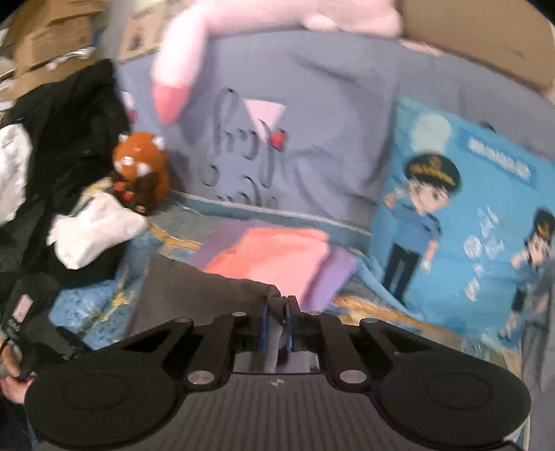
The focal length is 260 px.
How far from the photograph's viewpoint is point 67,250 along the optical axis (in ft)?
1.419

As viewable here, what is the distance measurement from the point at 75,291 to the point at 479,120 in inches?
35.05

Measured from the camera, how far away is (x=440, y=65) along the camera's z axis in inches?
12.84

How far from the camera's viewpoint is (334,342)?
0.245ft

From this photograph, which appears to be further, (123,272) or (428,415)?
(123,272)

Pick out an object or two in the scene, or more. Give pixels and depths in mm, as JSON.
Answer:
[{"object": "pink plush", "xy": [180, 69], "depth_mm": 473}, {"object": "red panda plush", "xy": [138, 170], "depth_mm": 573}, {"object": "blue cartoon-police pillow", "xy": [450, 226], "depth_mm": 333}]

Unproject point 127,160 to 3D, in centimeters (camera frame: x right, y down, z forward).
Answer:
(-38.1, -20.7, 55.2)

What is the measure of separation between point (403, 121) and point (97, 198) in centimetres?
74.5

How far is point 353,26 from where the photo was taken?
1.210ft

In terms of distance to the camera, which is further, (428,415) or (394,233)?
(394,233)

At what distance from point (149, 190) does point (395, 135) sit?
0.588 metres

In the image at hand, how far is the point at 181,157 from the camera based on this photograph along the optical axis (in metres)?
0.680

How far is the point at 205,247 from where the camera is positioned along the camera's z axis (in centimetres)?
46.2

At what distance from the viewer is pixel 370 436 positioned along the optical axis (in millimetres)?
35

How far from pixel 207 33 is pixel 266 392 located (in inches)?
28.78

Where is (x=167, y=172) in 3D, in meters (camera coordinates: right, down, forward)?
(-0.339, -0.212, 0.720)

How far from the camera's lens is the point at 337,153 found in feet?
1.611

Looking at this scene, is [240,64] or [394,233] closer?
[394,233]
